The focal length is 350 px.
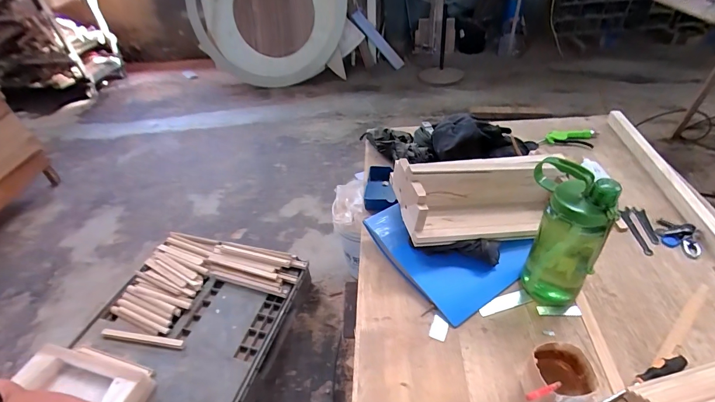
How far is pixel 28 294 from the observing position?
5.423 ft

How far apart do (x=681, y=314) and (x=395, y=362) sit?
522 mm

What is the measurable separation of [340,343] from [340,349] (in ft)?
0.068

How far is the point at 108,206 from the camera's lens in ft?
6.749

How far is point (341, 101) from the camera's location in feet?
8.898

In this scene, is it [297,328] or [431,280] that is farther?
[297,328]

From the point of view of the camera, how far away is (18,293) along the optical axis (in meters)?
1.652

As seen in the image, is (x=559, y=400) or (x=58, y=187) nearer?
(x=559, y=400)

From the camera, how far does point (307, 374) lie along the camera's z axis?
1.356 m

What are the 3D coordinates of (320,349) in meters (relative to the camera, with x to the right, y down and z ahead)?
(-0.152, 0.617, 1.464)

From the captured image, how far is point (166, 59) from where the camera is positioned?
243.6 cm

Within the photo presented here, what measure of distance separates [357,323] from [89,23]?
2.602 metres

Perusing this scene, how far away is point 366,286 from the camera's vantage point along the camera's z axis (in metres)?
0.742

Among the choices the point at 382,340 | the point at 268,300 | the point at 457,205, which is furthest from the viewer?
the point at 268,300

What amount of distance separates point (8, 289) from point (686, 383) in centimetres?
241.0

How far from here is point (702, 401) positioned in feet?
1.555

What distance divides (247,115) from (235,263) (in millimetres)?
1507

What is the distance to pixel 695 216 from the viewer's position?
0.779 metres

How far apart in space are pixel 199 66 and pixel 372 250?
2.236 metres

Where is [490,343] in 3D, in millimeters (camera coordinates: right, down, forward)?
(238, 255, 628)

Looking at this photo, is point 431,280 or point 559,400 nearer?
point 559,400

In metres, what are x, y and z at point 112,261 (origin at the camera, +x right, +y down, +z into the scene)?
(-1.237, 0.305, 1.775)

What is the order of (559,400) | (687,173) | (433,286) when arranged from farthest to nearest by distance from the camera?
(687,173) → (433,286) → (559,400)
